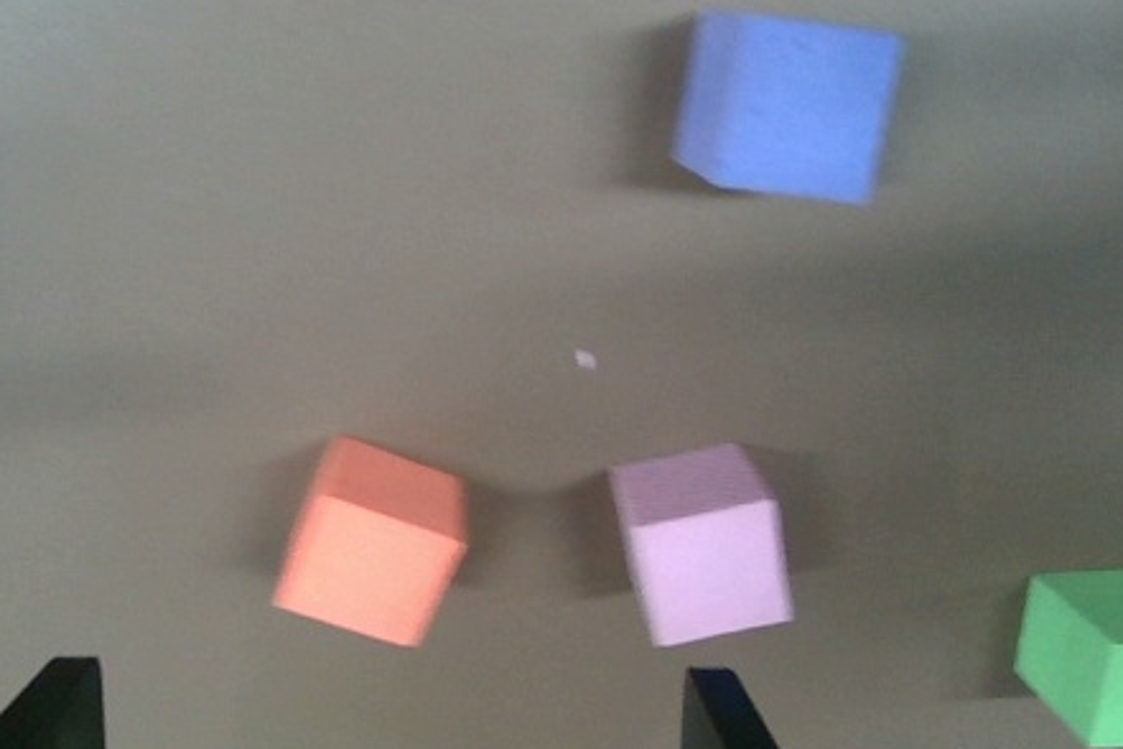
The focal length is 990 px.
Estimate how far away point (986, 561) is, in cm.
49.9
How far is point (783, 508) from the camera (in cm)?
48.6
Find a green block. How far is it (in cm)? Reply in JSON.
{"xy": [1119, 656], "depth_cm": 44.2}
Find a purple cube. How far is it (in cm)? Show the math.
Position in the image: (699, 520)
Edge pixels: (685, 454), (723, 634)
Size in pixels = √((723 - 685)² + (634 - 454)²) = 184 px
Physical size ≈ 8.2 cm
Distance from the camera = focal length × physical size / size in pixels = 990 × 8.2 / 184 = 44.1 cm
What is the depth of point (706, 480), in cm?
44.6
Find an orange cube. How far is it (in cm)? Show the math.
Position in the image: (378, 546)
Edge pixels: (348, 627), (409, 459)
Size in pixels = √((409 - 348)² + (627 - 459)²) = 179 px
Physical size ≈ 8.0 cm
Distance from the camera = focal length × physical size / size in pixels = 990 × 8.0 / 179 = 44.2 cm
